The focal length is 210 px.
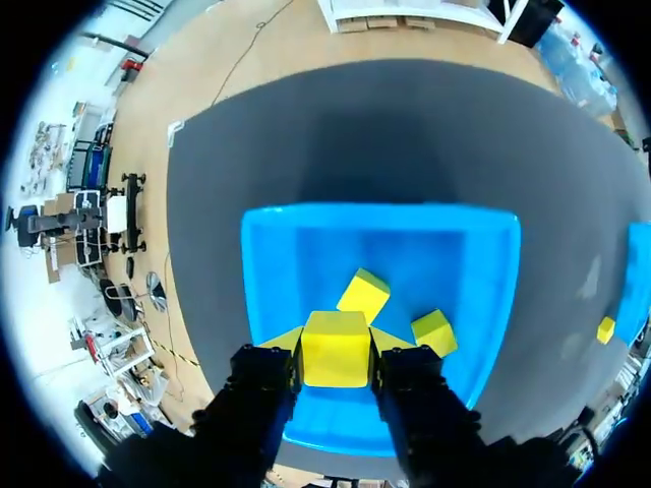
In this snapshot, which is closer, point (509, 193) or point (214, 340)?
point (509, 193)

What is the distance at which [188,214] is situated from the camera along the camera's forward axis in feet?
0.721

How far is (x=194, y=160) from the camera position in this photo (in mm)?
209

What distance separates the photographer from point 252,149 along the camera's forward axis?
0.188m

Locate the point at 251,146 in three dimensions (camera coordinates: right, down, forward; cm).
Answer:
(-8.5, -10.3, 18.8)

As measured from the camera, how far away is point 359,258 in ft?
0.598

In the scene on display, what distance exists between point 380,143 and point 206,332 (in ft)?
1.004

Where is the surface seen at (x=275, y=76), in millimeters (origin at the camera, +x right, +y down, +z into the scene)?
(-339, -969, 883)

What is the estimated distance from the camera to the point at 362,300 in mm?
156

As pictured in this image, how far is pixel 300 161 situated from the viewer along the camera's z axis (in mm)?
181

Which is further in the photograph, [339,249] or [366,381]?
[339,249]

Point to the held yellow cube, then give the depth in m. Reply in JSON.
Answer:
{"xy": [335, 349], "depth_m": 0.092}

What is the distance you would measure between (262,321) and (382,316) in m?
0.106

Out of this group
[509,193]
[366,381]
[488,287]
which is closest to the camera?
[366,381]

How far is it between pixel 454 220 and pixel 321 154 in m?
0.126

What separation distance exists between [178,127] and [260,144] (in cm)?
17.3

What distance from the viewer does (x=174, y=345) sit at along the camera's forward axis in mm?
1313

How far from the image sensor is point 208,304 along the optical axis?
230mm
